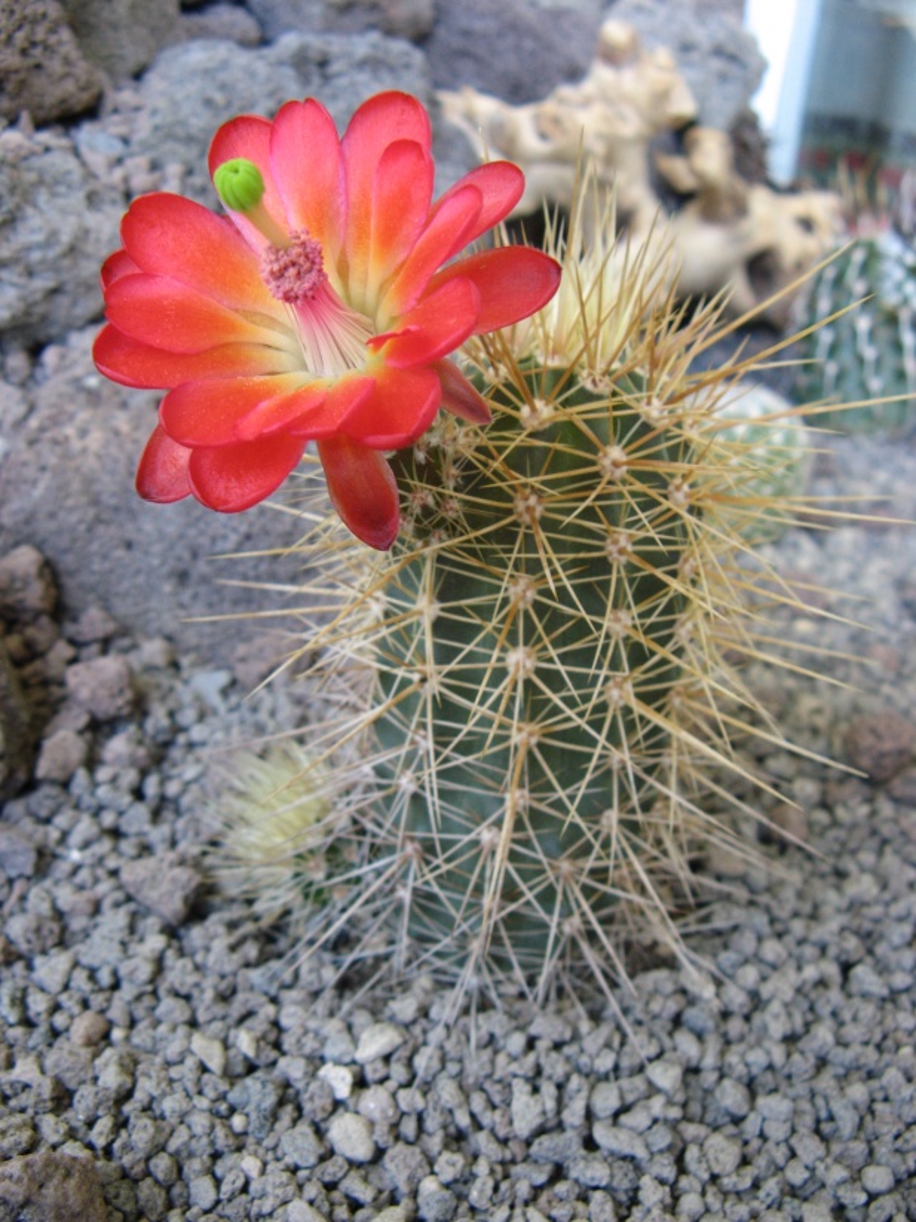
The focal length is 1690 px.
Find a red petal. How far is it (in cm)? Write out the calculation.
Position in the image: (180, 364)
Edge pixels: (92, 357), (291, 364)
Apparent size = √((291 − 92)² + (364 − 357)²) = 199 px
Physical size ≈ 2.5 cm
Distance = focal length × physical size / apparent size = 1690 × 2.5 / 199 = 21.2 cm
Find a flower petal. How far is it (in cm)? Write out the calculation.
Position in the image: (367, 159)
Edge pixels: (357, 306), (394, 91)
Apparent size = √((394 − 357)² + (306 − 91)²) = 218 px
Physical size ≈ 2.8 cm
Distance = focal length × physical size / apparent size = 1690 × 2.8 / 218 = 21.7 cm
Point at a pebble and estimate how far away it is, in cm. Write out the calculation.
Position in the image: (162, 887)
Edge pixels: (122, 866), (193, 902)
Apparent size = √((193 − 122)² + (902 − 866)²) = 80 px
Physical size ≈ 1.3 cm
Distance = focal length × physical size / apparent size = 1690 × 1.3 / 80 = 27.5 cm
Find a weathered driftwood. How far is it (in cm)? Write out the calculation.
Position in the image: (627, 162)
Edge pixels: (440, 94), (814, 263)
Apparent size = √((814 − 440)² + (263 − 94)²) = 410 px
Physical size ≈ 11.3 cm
Distance = focal length × physical size / apparent size = 1690 × 11.3 / 410 = 46.6 cm
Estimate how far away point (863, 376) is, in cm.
49.3
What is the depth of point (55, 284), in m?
0.327
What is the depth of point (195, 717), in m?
0.327
